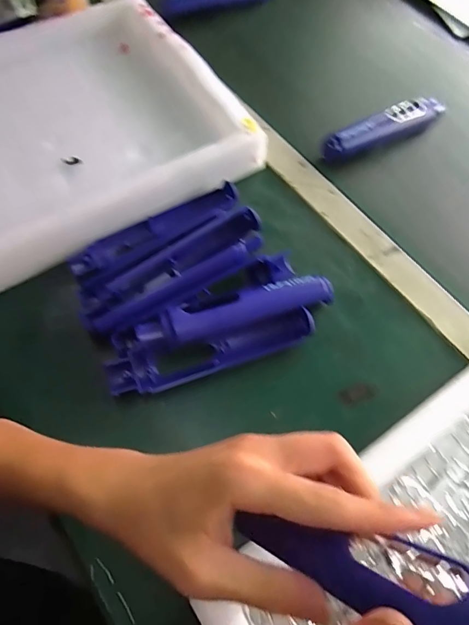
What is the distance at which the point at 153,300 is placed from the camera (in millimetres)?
355

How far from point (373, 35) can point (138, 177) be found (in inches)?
26.10

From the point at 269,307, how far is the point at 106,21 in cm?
42.3

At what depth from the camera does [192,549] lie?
193mm

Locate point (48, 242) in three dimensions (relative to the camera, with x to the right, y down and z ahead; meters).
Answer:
(-0.169, -0.063, 0.381)

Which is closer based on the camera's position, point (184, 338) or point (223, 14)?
point (184, 338)

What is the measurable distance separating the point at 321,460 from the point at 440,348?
22.9 centimetres

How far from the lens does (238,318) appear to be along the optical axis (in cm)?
35.3

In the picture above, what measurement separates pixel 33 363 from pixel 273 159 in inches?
12.74

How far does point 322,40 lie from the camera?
782 millimetres

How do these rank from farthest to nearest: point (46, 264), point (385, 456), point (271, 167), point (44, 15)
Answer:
point (44, 15), point (271, 167), point (46, 264), point (385, 456)

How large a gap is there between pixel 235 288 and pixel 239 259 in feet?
0.085

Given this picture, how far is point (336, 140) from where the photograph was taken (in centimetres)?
45.6

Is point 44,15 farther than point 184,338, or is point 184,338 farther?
point 44,15

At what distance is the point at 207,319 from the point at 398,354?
17.8 cm

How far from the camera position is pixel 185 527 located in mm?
197

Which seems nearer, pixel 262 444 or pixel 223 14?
pixel 262 444

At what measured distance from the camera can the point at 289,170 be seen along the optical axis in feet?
1.519

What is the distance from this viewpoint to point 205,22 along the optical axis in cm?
63.3

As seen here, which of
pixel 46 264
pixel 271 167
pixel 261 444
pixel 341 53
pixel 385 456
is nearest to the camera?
pixel 261 444

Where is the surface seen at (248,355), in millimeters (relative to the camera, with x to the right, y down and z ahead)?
(12, 37, 355)

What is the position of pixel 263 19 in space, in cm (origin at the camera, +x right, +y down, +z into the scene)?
(4.8, -48.5, 69.5)

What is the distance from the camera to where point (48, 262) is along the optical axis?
390 mm
